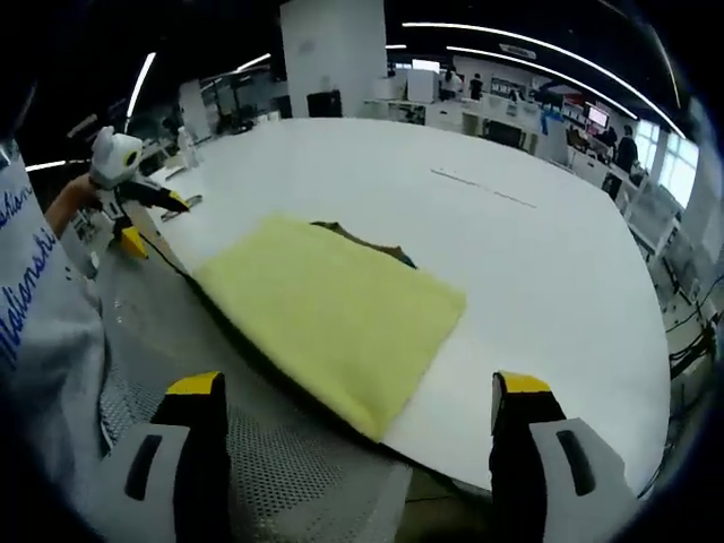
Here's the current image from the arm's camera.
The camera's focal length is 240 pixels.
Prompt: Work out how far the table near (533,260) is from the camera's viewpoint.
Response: 12.7 in

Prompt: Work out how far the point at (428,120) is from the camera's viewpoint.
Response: 79.2 in

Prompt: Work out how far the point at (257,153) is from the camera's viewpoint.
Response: 32.4 in

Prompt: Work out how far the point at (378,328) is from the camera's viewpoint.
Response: 10.2 in

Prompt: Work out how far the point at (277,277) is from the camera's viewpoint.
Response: 12.8 in

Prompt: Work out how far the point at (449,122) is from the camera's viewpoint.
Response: 75.4 in

